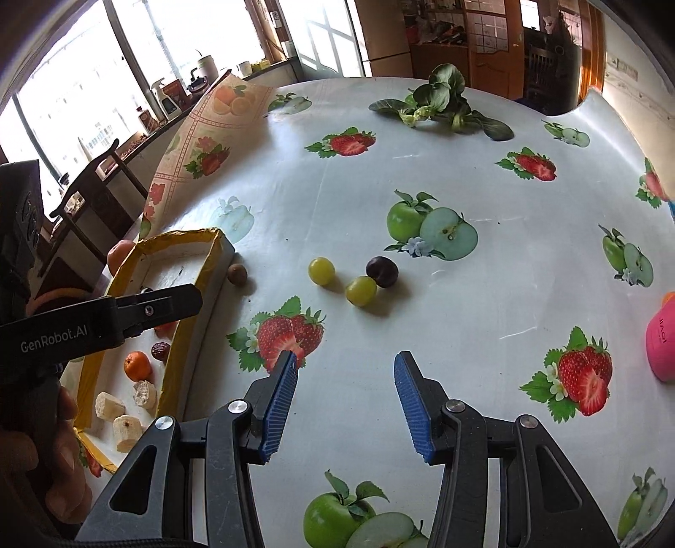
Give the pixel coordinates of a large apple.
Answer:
(120, 255)

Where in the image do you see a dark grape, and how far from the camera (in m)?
[381, 271], 0.209 m

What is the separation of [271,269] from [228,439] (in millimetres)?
213

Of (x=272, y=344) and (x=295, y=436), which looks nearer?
(x=295, y=436)

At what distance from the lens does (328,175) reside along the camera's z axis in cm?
29.4

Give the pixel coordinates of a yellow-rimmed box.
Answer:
(211, 248)

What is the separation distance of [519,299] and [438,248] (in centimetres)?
8.8

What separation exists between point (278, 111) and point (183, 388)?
1.516 feet

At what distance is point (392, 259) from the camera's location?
0.762ft

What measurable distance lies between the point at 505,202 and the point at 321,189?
0.210 metres

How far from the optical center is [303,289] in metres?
0.238

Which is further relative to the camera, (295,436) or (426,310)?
(426,310)

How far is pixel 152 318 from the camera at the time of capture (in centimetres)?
9.7

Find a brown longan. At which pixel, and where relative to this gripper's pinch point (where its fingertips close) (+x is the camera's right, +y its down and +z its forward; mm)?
(237, 274), offset (-109, -52, 117)

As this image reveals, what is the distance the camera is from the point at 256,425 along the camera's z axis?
0.071 m

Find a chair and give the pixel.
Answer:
(97, 194)

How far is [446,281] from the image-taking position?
20.8 centimetres

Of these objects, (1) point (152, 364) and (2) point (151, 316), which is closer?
(2) point (151, 316)

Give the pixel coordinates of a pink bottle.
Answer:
[662, 346]

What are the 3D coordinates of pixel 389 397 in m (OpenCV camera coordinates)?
(0.031, 0.076, 0.169)

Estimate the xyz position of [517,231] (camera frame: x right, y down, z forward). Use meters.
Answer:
(0.171, -0.057, 0.211)

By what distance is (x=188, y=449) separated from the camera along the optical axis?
6.1 centimetres

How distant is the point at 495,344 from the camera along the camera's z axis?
16.8 cm
